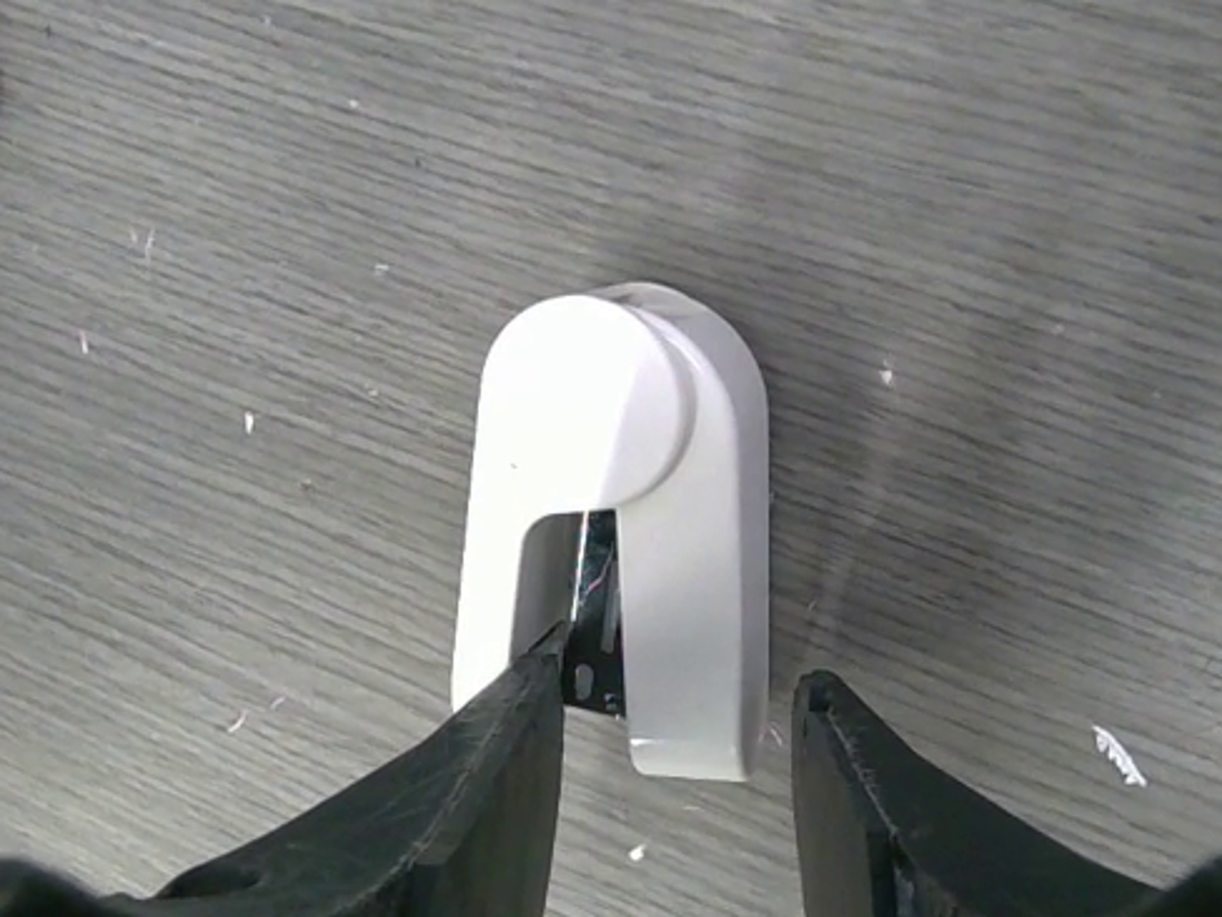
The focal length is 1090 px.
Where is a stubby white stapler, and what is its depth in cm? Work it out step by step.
Pixel: (619, 487)
Edge pixels: (469, 513), (768, 540)
Size in pixels = √((768 − 469)² + (540 − 513)²) = 300 px
Physical size ≈ 3.8 cm
Depth = focal length × physical size / size in pixels = 1090 × 3.8 / 300 = 13.8 cm
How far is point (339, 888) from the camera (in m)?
0.073
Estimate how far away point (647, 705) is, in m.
0.139
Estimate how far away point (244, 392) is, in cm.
17.7
